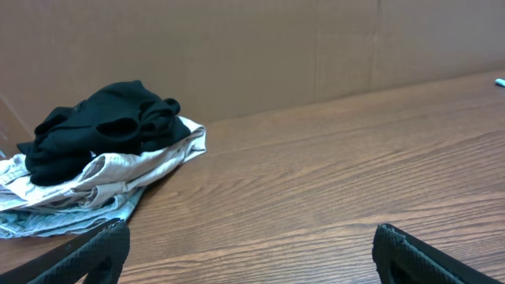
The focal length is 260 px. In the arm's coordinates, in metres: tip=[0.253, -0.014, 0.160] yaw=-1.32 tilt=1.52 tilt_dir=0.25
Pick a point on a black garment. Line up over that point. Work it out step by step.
Black garment: pixel (123, 121)
Where the gripper would land: below the image
Offset right in the image ≈ -0.171 m
Offset up in the image ≈ 0.231 m
Image right, in the arm's axes = (cos(yaw), sin(yaw)) = (cos(-1.32), sin(-1.32)) = (0.248, -0.969)
Image up, in the arm's axes = (-sin(yaw), cos(yaw)) = (0.969, 0.248)
Move = offset right × image right + offset up × image up = -0.171 × (0.248, -0.969) + 0.231 × (0.969, 0.248) = (0.181, 0.223) m
Target = tip + move = (0.253, -0.014) + (0.181, 0.223) = (0.434, 0.209) m
Length of the move = √(0.181² + 0.223²) = 0.287 m
Lined up before the move (within 0.02 m)? 0.287 ≥ 0.02, so no
